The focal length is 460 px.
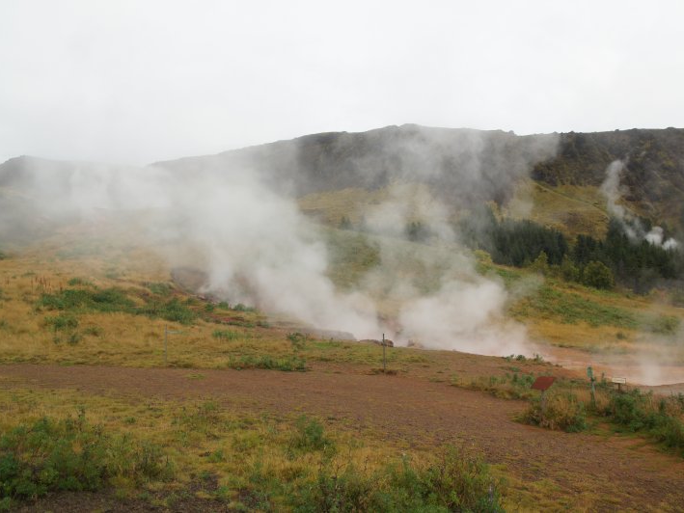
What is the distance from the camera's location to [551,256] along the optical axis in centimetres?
6373

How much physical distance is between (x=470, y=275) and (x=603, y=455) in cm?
3001

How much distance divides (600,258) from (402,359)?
2040 inches

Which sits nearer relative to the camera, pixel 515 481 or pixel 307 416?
pixel 515 481

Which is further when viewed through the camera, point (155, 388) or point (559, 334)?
point (559, 334)

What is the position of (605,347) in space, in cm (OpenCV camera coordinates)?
(1521, 527, 2601)

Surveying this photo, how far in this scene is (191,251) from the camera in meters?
40.6

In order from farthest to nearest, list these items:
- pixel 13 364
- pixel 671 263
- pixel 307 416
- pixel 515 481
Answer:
pixel 671 263 → pixel 13 364 → pixel 307 416 → pixel 515 481

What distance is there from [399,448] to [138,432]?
4.53 m

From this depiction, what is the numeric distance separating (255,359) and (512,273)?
32151mm

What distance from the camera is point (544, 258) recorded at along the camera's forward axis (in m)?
55.9

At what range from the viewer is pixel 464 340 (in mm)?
26658

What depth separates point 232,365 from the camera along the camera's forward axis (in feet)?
54.3

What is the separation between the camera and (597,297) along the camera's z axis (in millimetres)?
40837

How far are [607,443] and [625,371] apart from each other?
44.0ft

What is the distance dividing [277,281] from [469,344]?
47.5 ft

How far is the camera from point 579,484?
6854 mm

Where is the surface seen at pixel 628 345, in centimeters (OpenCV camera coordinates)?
(1718, 536, 2697)

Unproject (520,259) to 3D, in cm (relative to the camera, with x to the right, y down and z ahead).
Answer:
(2391, 47, 6058)

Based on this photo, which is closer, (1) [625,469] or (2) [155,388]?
(1) [625,469]

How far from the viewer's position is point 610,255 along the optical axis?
61388mm

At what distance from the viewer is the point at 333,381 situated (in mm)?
14884

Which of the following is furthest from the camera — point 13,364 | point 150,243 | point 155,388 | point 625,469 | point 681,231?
point 681,231
